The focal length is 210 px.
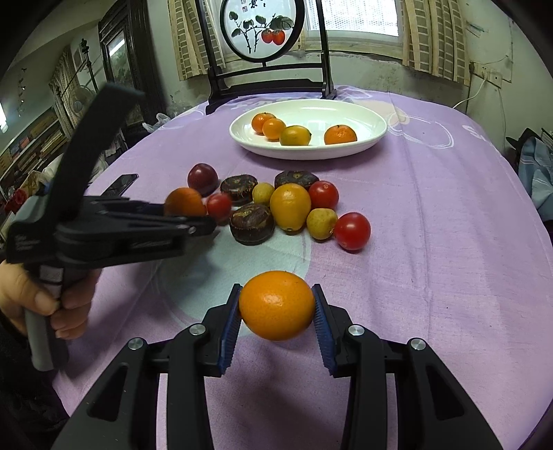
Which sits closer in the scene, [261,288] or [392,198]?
[261,288]

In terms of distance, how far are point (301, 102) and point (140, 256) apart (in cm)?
42.5

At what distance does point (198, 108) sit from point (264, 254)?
0.611m

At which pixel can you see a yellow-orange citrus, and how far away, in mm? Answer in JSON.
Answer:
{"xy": [276, 305], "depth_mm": 92}

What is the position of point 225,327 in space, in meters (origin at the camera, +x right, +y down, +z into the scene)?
(-0.021, 0.037, 0.078)

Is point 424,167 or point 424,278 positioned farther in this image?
point 424,167

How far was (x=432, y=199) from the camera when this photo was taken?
19.2 cm

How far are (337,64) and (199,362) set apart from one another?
1214mm

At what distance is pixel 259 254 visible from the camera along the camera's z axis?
0.181m

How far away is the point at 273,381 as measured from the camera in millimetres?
113

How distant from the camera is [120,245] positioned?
0.289 feet

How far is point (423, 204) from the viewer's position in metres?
0.191

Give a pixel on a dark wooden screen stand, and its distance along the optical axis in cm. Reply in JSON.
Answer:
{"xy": [266, 83], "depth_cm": 48.3}

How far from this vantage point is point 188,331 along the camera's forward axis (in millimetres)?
71

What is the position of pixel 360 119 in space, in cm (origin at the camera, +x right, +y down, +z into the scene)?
(15.0, -21.2, 32.5)

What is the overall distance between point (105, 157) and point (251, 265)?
207.5cm

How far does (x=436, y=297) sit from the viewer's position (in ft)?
0.415

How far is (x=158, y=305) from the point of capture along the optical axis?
0.519 ft

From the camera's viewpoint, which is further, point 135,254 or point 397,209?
point 397,209
